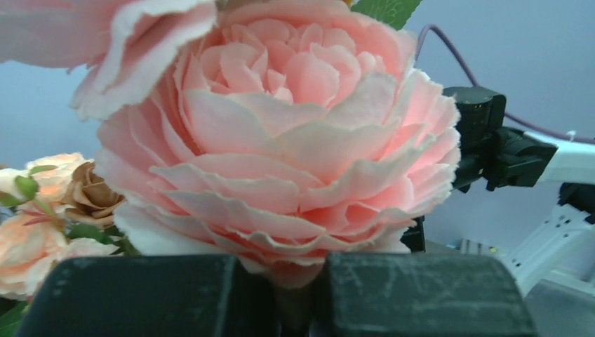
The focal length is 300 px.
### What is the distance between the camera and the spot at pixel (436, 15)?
62 centimeters

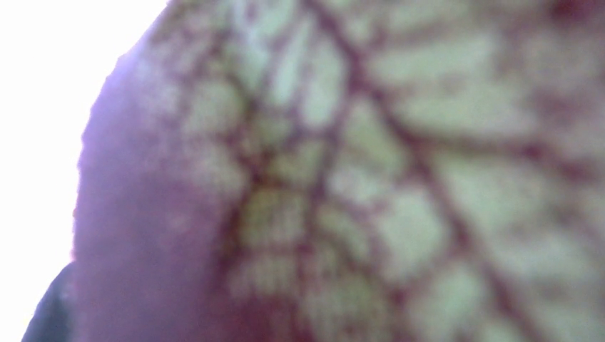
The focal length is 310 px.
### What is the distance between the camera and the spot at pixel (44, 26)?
50 centimeters

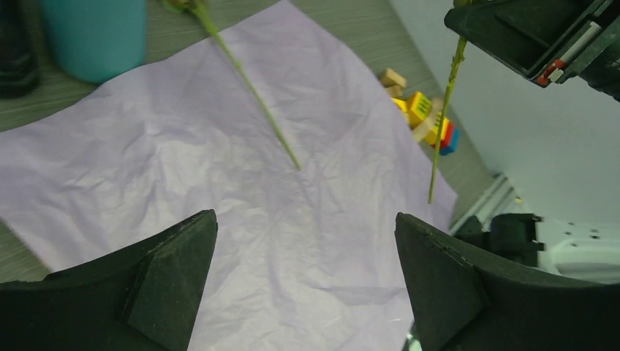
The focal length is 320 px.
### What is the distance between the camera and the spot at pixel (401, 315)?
49 centimeters

